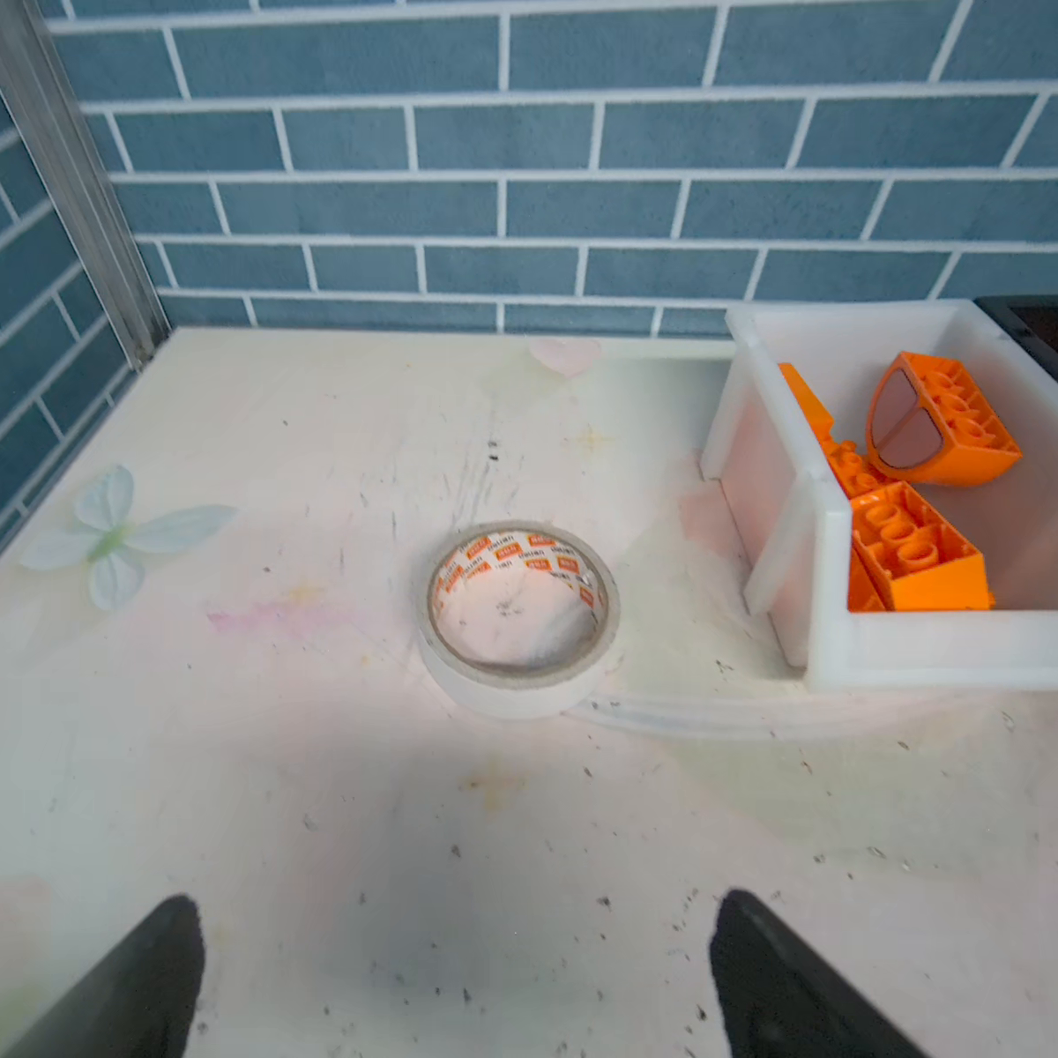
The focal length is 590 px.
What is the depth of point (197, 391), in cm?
42.8
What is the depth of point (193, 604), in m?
0.30
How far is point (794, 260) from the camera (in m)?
0.43
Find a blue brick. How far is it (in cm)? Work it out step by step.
Pixel: (465, 137)
Endpoints: (417, 137), (590, 136)
Size in the image = √((590 − 417)² + (137 − 136)²) = 173 px
True size ≈ 11.7 cm
Distance from the camera = focal length × true size ÷ size in the image = 590 × 11.7 ÷ 173 = 39.9 cm
